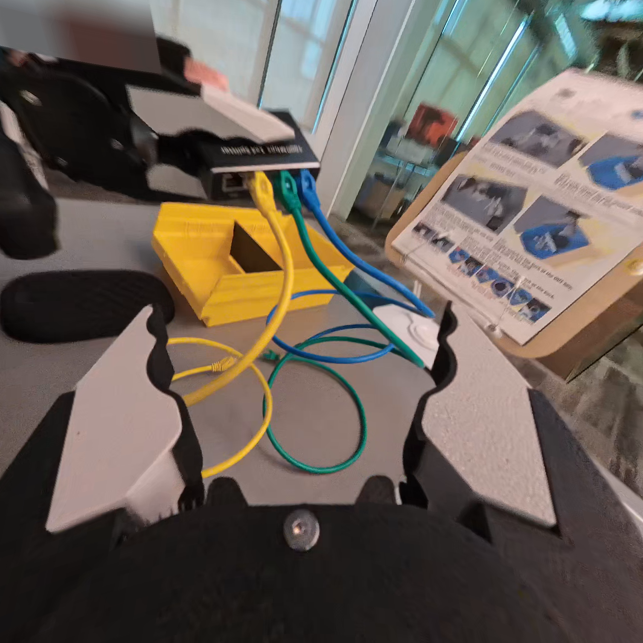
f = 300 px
[request] please estimate depth for the spot at <177, 0>
[inches]
[reply] I'd estimate 80.2 inches.
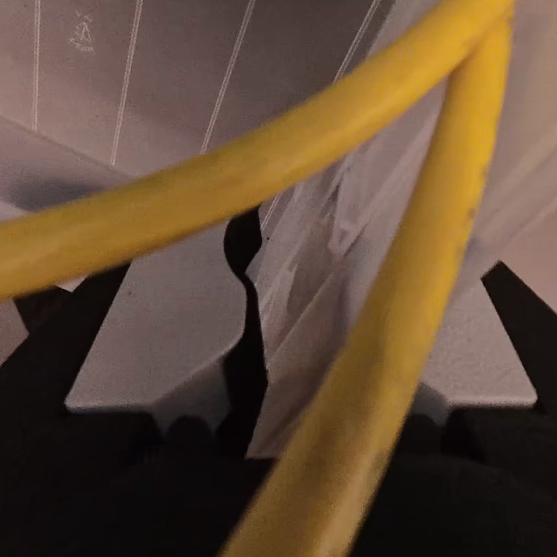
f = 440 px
[request] please estimate depth for the spot at <170, 479>
[inches]
[reply] I'd estimate 2.3 inches.
